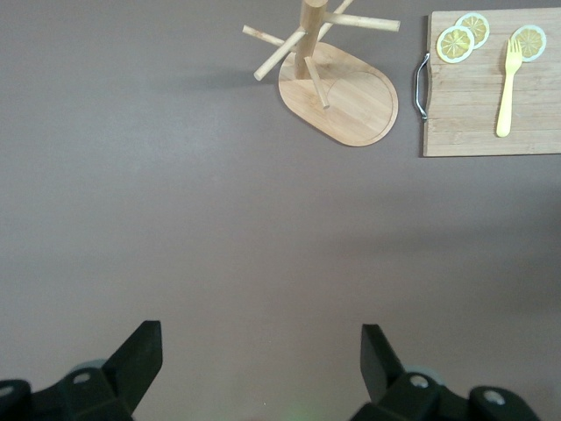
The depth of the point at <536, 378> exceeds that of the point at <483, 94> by 9 cm.
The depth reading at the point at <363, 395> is 68 cm.
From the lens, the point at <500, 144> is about 60 cm away.
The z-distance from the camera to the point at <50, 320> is 66 cm.
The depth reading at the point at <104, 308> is 65 cm.
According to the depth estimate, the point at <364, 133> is 60 cm from the camera.
